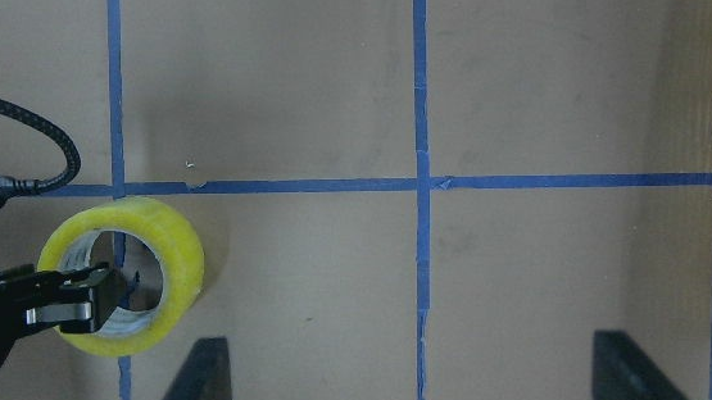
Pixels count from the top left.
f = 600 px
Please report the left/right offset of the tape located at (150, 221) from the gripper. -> 17 cm to the left.
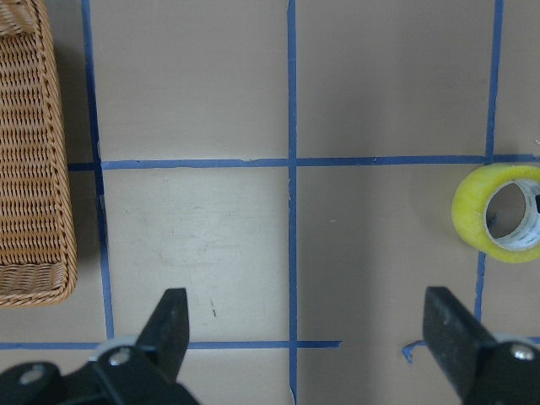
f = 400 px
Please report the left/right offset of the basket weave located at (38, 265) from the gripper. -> 31 cm to the left.
